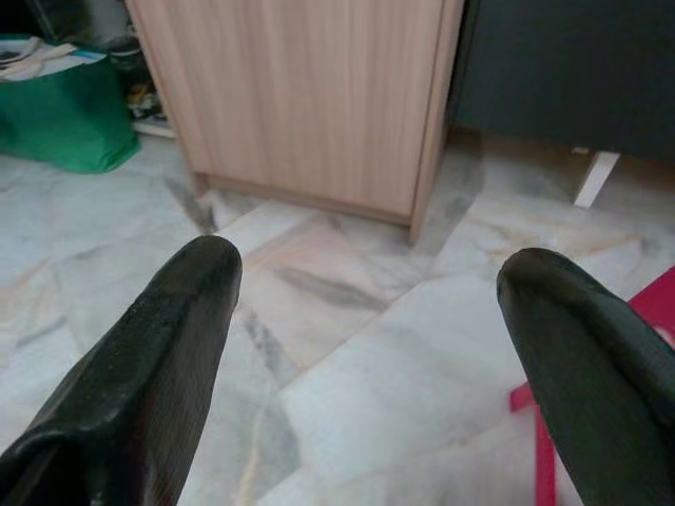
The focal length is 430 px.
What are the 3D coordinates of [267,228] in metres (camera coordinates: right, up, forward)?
(-0.174, 0.052, 1.030)

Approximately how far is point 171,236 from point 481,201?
2.519ft

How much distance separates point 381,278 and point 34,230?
0.849 meters

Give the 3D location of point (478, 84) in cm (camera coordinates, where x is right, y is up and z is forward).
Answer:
(27.5, 32.8, 84.7)

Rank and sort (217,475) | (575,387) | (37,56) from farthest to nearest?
1. (37,56)
2. (217,475)
3. (575,387)

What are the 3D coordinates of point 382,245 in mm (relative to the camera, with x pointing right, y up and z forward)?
(97, 11, 989)

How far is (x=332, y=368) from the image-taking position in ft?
2.596

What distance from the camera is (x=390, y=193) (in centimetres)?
89.6

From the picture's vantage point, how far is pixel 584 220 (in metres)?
1.034

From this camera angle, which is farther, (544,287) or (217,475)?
(217,475)

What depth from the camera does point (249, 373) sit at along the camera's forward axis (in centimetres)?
78.7

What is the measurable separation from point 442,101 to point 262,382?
1.997ft

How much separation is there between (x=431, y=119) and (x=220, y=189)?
0.608m

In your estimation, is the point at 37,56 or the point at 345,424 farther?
the point at 37,56

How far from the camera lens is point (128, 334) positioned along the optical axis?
6.4cm

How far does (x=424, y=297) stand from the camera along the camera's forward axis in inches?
35.13

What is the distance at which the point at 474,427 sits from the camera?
2.345ft

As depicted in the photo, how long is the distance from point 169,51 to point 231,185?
0.334m

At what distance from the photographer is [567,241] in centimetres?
98.9

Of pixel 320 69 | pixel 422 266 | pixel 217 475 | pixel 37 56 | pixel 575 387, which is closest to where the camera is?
pixel 575 387

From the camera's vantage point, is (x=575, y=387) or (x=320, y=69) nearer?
(x=575, y=387)

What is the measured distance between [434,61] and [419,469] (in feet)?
2.126

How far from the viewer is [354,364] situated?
0.797 metres
